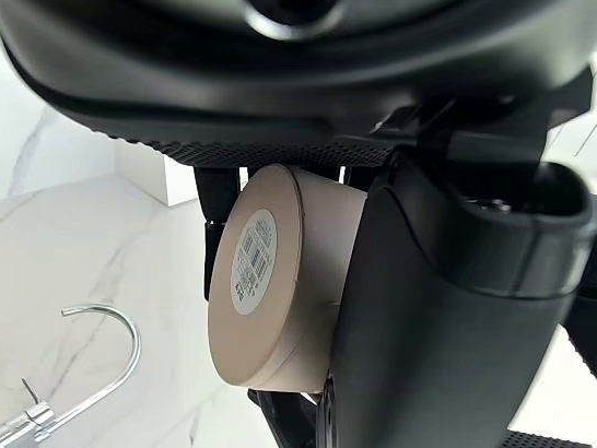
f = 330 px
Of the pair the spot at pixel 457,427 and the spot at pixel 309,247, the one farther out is the spot at pixel 309,247.
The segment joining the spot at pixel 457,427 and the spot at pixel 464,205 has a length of 4.6 cm.
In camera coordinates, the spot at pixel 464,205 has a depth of 5.3 cm.
